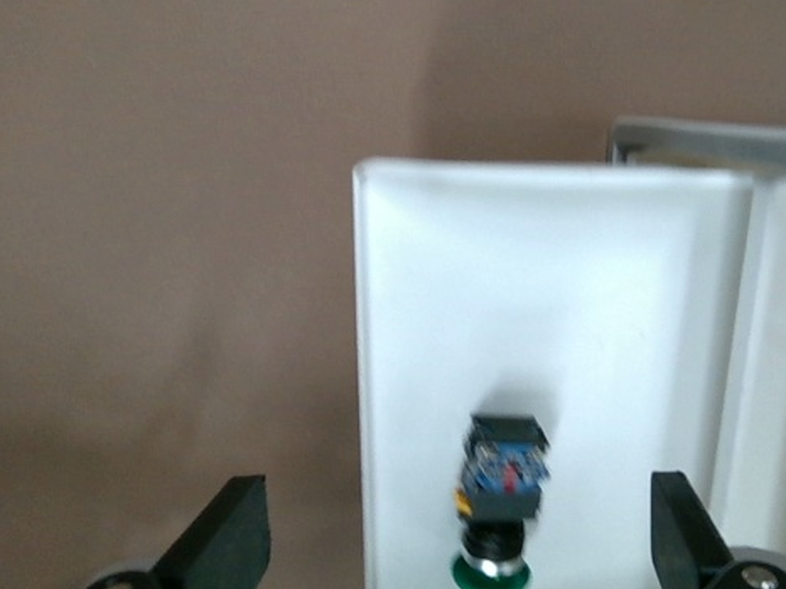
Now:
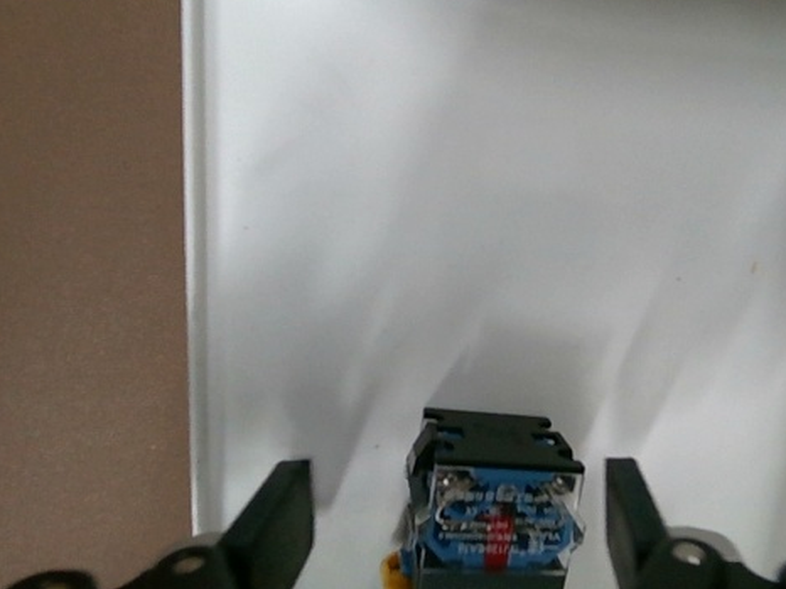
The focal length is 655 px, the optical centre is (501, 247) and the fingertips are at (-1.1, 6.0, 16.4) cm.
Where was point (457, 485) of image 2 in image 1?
[488, 451]
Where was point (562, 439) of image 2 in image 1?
[539, 426]
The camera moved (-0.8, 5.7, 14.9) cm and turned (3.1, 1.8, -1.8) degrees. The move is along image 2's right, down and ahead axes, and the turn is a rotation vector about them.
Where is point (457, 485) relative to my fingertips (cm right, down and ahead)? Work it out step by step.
Same point in image 1: (488, 451)
Lens distortion: small
Corrected for the turn = (488, 451) rotated by (-3.1, -1.8, 1.8) degrees = (460, 490)
Disparity in y = 490 − 485 = 5 px, too small to triangulate
Depth ≈ 13.3 cm
Right of the camera = (x − centre x) × depth ÷ focal length = (457 − 501) × 13.3 ÷ 655 = -0.9 cm
Down from the camera = (y − centre y) × depth ÷ focal length = (485 − 247) × 13.3 ÷ 655 = 4.8 cm
Offset = (right, down, depth) − fingertips = (-0.9, 4.8, 13.3) − (-1.1, 6.0, 16.4) = (0.2, -1.2, -3.1) cm
Between the fingers? maybe
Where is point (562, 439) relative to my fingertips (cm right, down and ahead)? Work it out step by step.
Same point in image 1: (539, 426)
Lens distortion: small
Corrected for the turn = (539, 426) rotated by (-3.1, -1.8, 1.8) degrees = (513, 465)
Disparity in x = 513 − 562 = -49 px
Pixels from centre = 513 − 501 = 12 px
Depth = (focal length × move right − pixels from centre × move ahead) ÷ disparity = (655 × (-0.8) − 12 × 14.9) ÷ (-49) = (-524 − 178.8) ÷ (-49) = -702.8 ÷ (-49) = 14.3 cm
Right of the camera = (x − centre x) × depth ÷ focal length = (562 − 501) × 14.3 ÷ 655 = 1.3 cm
Down from the camera = (y − centre y) × depth ÷ focal length = (439 − 247) × 14.3 ÷ 655 = 4.2 cm
Offset = (right, down, depth) − fingertips = (1.3, 4.2, 14.3) − (-1.1, 6.0, 16.4) = (2.4, -1.8, -2.1) cm
Between the fingers? no
